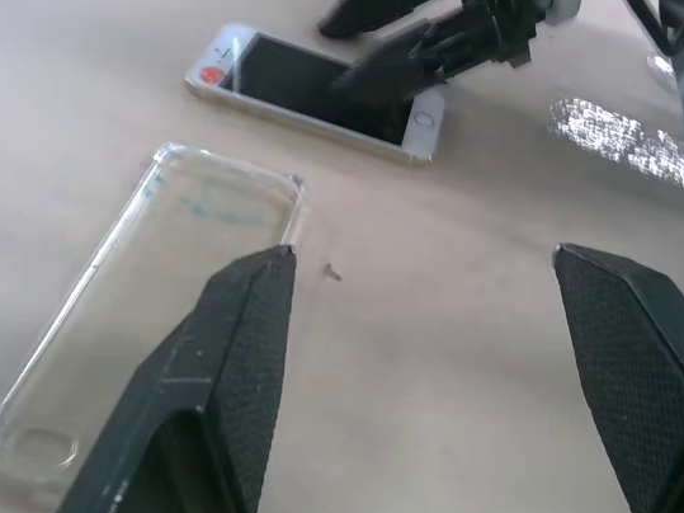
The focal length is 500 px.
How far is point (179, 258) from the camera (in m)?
0.168
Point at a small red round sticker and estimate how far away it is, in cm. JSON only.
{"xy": [212, 75], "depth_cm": 21.6}
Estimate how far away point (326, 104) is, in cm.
22.2
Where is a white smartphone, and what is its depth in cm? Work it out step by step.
Pixel: (249, 69)
Endpoints: (202, 55), (441, 129)
Span in pixels = sqrt((441 - 202)**2 + (129 - 55)**2) = 250 px
Physical span ~ 11.2 cm
Depth = focal length * physical span / span in pixels = 500 * 11.2 / 250 = 22.4 cm
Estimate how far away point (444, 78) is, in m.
0.218
